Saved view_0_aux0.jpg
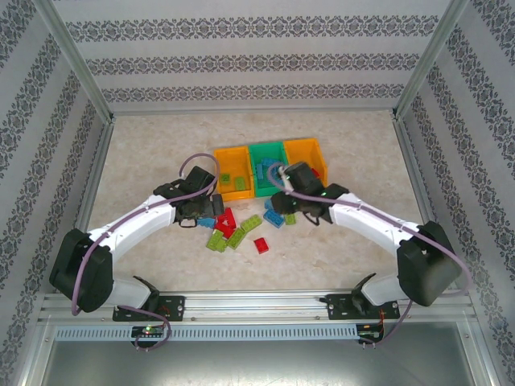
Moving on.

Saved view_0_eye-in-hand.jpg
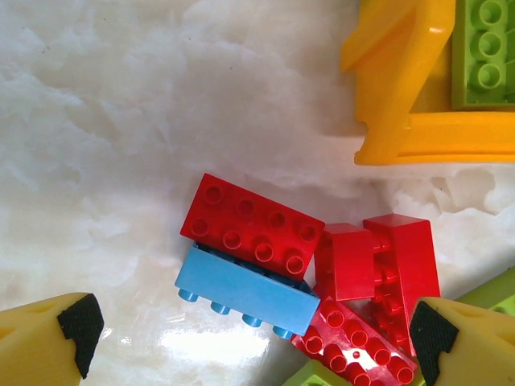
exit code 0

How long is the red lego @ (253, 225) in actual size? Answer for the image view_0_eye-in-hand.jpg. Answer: 0.063 m
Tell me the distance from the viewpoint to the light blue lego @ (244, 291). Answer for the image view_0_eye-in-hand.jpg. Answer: 0.140 m
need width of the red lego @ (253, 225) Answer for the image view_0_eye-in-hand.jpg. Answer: 0.031 m
